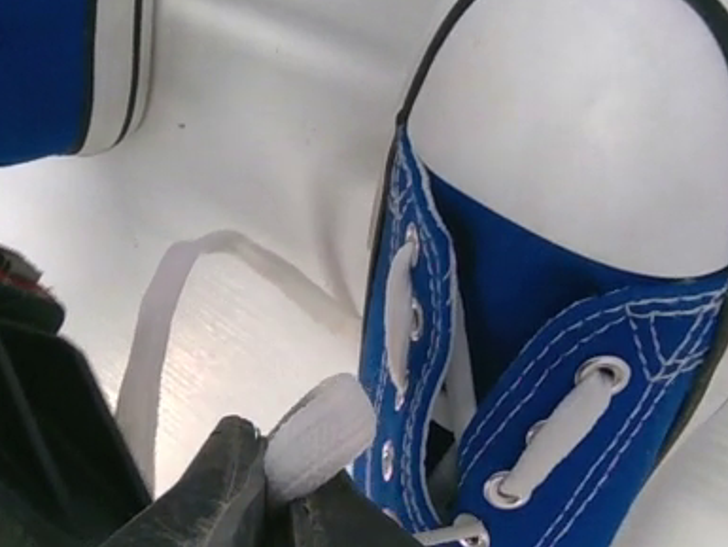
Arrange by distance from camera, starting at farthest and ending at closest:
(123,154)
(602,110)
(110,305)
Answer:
(110,305) → (123,154) → (602,110)

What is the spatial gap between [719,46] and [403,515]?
0.380ft

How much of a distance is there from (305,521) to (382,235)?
0.11 m

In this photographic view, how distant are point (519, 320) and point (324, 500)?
0.07 metres

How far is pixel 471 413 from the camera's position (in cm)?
17.6

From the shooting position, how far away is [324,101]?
23.5 centimetres

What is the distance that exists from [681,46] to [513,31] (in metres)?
0.03

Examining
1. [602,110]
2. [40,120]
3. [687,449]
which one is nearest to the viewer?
[602,110]

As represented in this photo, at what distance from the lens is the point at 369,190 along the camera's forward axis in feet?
0.77

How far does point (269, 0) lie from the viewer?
0.23 metres

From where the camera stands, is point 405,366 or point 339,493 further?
point 405,366

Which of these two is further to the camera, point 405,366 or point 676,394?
point 405,366

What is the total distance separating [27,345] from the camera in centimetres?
16.1

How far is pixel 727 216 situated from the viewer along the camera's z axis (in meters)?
0.14

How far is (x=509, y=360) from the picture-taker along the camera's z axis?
16.6 cm

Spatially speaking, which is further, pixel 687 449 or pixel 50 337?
pixel 687 449

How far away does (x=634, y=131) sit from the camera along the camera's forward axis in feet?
0.45

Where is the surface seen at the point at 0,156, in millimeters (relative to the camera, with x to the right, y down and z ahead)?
(-118, -38, 258)

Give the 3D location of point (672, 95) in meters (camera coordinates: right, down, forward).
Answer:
(0.047, -0.027, 0.132)

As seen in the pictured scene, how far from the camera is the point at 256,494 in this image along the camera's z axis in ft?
0.34

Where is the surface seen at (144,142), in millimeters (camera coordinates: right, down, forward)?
(-83, -49, 304)

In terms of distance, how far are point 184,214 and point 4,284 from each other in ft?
0.48
